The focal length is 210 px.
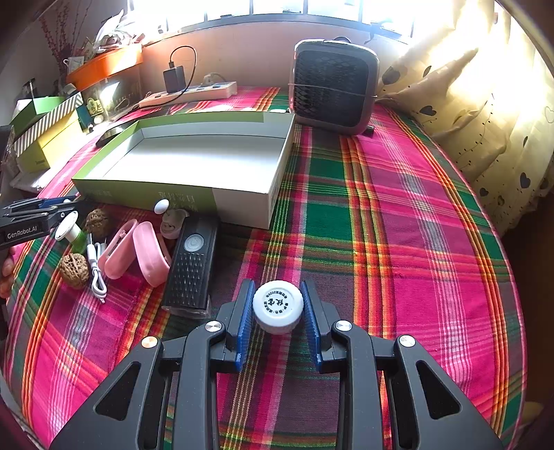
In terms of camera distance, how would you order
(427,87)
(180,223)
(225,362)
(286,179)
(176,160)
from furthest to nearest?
(427,87) → (176,160) → (286,179) → (180,223) → (225,362)

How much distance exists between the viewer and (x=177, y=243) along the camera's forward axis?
0.411ft

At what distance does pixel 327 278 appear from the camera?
134 mm

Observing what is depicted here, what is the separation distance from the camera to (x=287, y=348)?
10.7cm

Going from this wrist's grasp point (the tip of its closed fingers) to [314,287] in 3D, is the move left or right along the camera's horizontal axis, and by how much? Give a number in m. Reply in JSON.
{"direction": "right", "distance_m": 0.019}

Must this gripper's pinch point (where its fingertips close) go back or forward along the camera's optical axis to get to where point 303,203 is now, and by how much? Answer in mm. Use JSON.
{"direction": "forward", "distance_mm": 48}

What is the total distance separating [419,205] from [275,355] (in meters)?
0.19

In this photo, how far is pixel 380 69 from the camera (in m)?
0.36

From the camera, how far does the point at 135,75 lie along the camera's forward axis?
0.43 metres

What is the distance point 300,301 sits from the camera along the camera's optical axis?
0.347 feet

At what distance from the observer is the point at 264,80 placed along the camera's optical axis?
470mm

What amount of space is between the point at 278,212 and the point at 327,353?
12.1cm

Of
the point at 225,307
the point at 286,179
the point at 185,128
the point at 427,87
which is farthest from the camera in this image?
the point at 427,87

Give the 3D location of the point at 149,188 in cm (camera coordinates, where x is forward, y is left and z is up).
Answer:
(14.4, 9.9, 3.5)

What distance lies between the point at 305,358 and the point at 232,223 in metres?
0.11

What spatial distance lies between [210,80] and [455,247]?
0.56 metres

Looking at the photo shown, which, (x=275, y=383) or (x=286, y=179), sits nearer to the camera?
(x=275, y=383)

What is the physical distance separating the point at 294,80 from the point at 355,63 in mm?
83

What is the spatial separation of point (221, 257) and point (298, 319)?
7.0cm

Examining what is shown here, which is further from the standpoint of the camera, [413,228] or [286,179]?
[286,179]

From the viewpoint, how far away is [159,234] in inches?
5.72

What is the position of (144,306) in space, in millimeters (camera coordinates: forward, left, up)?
(117, 88, -49)

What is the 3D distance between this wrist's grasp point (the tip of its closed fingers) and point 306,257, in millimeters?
32

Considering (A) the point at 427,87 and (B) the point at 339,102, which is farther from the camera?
(A) the point at 427,87

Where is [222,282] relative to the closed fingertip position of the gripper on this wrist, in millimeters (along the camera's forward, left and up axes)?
(3, 35, 4)

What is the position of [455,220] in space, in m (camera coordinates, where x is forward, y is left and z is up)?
(0.170, -0.196, 0.013)

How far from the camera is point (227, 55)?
426 mm
